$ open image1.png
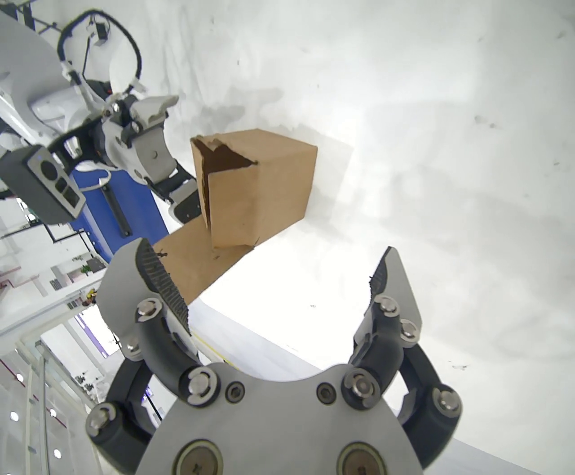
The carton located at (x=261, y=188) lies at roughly 6.8 inches from the camera.
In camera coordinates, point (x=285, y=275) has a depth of 12.6 inches.
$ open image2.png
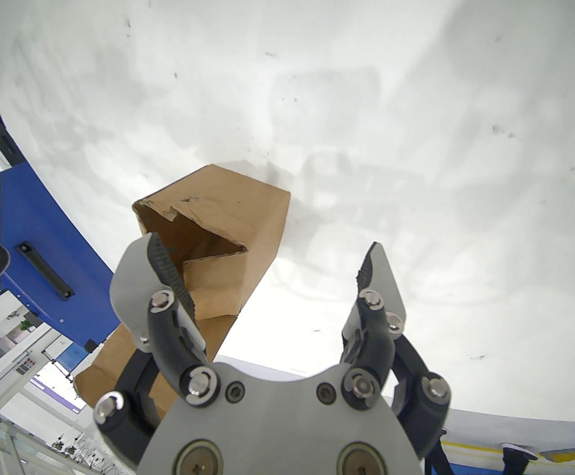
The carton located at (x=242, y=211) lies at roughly 5.8 inches from the camera.
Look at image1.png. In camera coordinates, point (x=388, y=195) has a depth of 7.1 inches.
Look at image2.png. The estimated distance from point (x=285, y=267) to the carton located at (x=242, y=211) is 4.3 inches.
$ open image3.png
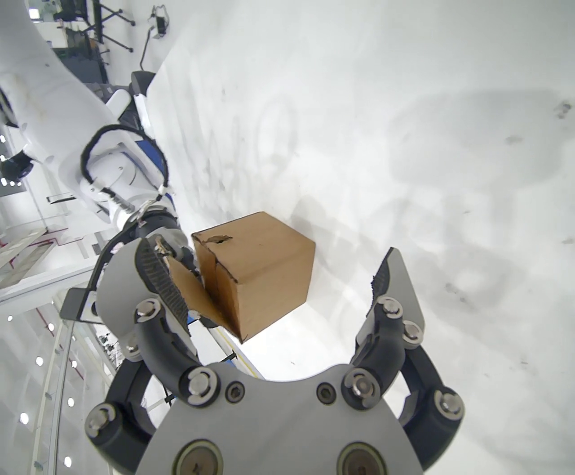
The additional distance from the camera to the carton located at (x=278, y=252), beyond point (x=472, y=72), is 3.7 inches.
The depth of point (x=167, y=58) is 12.0 inches.
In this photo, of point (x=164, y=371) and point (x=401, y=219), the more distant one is point (x=401, y=219).
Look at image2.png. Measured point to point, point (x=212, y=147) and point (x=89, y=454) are 344.9 inches apart.
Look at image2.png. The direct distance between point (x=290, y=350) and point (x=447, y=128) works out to 13.2 inches.
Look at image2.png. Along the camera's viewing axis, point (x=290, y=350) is 13.5 inches out.
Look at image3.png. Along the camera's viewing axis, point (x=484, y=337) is 4.3 inches out.
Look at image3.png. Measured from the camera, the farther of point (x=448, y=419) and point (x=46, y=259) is point (x=46, y=259).
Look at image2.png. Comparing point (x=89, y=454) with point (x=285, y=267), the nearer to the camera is point (x=285, y=267).
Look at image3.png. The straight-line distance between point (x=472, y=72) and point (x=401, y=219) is 2.9 inches.
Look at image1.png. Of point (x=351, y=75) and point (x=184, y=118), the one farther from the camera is point (x=184, y=118).
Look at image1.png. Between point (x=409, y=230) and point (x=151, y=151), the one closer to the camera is point (x=409, y=230).
